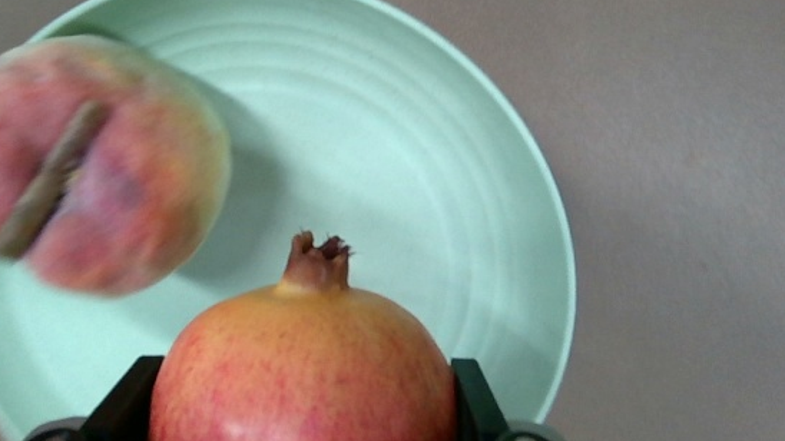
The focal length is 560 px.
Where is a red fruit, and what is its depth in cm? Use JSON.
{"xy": [302, 401], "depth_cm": 11.3}
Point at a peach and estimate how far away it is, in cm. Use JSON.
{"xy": [82, 152], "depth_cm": 13.9}
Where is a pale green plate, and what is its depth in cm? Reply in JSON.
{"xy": [376, 141], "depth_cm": 19.3}
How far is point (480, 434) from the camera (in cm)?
11.6
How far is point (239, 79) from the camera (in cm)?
19.1
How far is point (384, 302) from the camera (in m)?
0.140
